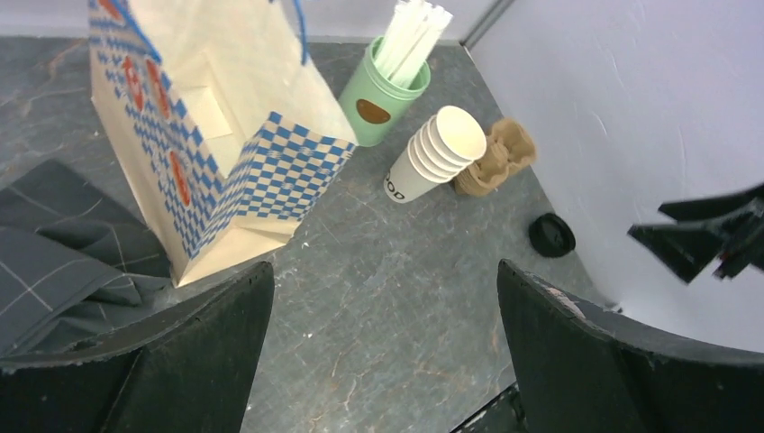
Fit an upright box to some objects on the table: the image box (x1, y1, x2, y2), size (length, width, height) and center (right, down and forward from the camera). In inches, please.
stacked white paper cups: [384, 106, 487, 203]; [3.3, 3.1, 7.3]; [2.7, -3.2, 24.2] in

